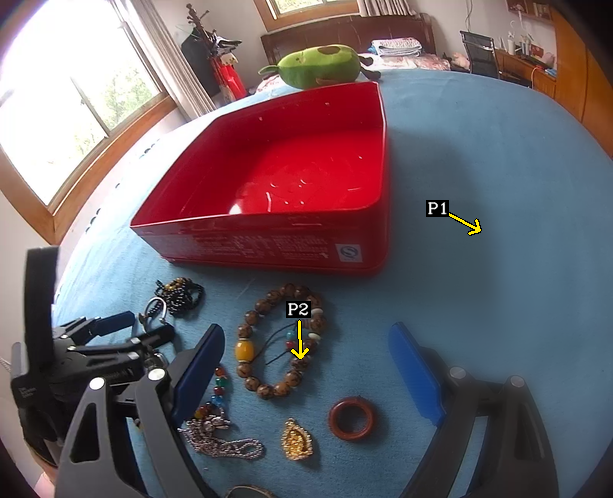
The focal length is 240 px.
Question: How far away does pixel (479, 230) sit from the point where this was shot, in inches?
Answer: 6.1 inches

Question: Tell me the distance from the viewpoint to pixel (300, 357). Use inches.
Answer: 5.6 inches

